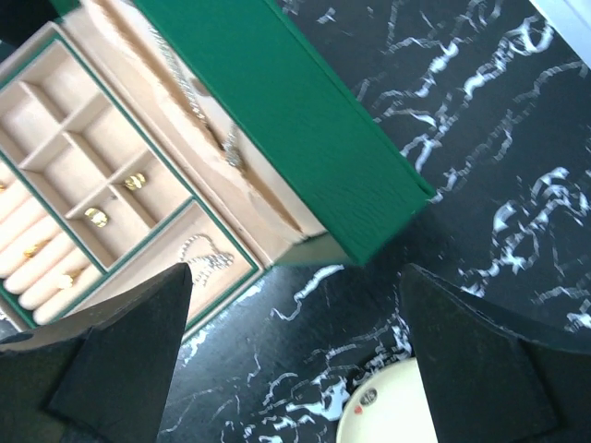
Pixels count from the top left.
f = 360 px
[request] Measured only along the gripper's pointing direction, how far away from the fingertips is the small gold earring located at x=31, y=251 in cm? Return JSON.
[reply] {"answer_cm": 7.0}
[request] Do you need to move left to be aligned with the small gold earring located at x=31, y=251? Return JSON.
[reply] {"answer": true}
